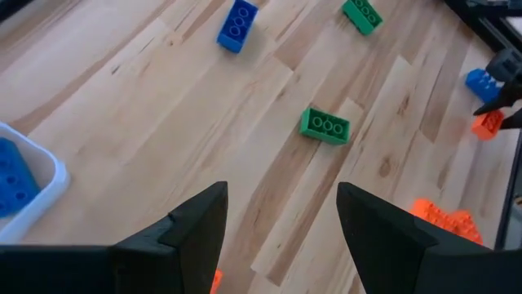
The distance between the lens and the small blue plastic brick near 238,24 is 34.3 cm.
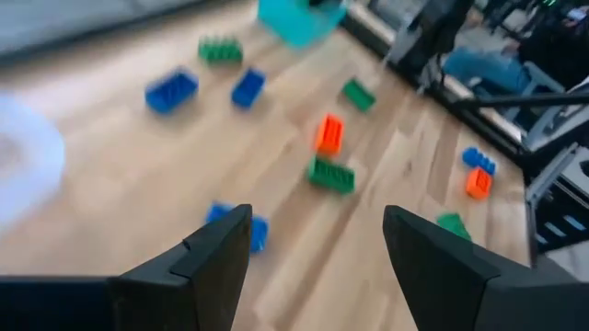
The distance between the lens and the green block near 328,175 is 40.7 cm.
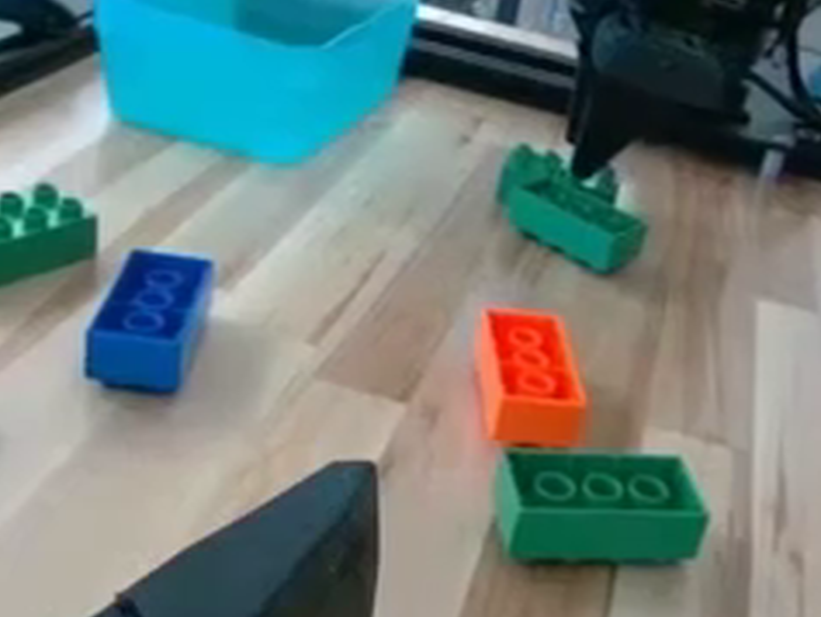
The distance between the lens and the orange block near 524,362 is 42.2 cm.
